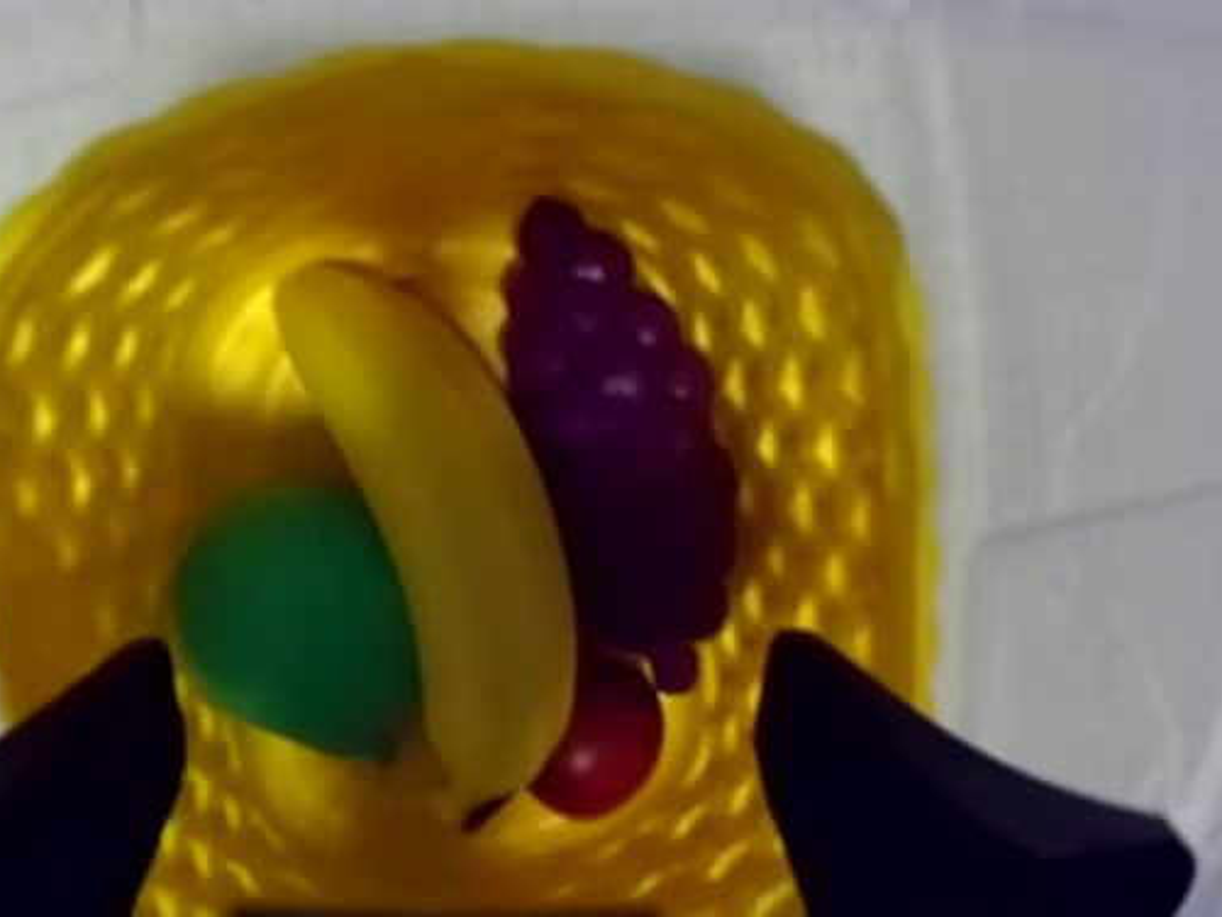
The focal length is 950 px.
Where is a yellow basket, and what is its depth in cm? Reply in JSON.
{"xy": [52, 367], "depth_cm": 16.3}
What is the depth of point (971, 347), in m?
0.264
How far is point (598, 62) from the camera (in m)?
0.147
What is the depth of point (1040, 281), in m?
0.263
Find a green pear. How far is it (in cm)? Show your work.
Pixel: (286, 615)
Edges: (280, 487), (306, 745)
Apparent span = √((306 − 280)² + (745 − 487)²) = 259 px
True span ≈ 5.9 cm
Depth = focal length × true span / apparent span = 950 × 5.9 / 259 = 21.6 cm
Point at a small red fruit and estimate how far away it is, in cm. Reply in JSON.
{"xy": [606, 742], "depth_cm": 22.6}
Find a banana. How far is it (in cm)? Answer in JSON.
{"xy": [437, 537], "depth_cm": 19.0}
